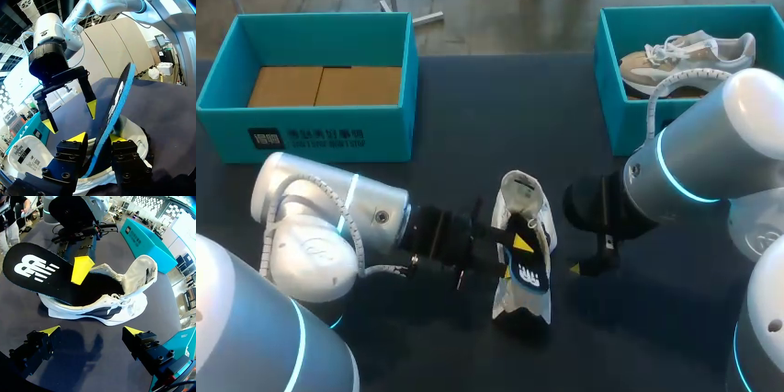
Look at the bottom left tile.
Input: What depth does the camera see the white shoe at pixel x=119, y=313 at? Answer in centimeters. Roughly is fine.
Output: approximately 19 cm
Input: What depth does the camera see pixel x=67, y=291 at? Answer in centimeters. Roughly is fine.
Output: approximately 12 cm
Input: What depth does the camera see pixel x=160, y=336 at? Answer in centimeters. Roughly is fine.
Output: approximately 26 cm
Input: What depth does the camera see the black insole at pixel x=37, y=269 at? Answer in centimeters. Roughly is fine.
Output: approximately 8 cm
Input: What depth does the camera see pixel x=47, y=273 at? Answer in centimeters. Roughly is fine.
Output: approximately 9 cm
Input: What depth does the camera see pixel x=55, y=268 at? Answer in centimeters. Roughly is fine.
Output: approximately 9 cm
Input: Using depth, how far is the white shoe at pixel x=119, y=313 from the black insole at pixel x=37, y=269? Answer in centimeters. Roughly is fine.
Output: approximately 18 cm
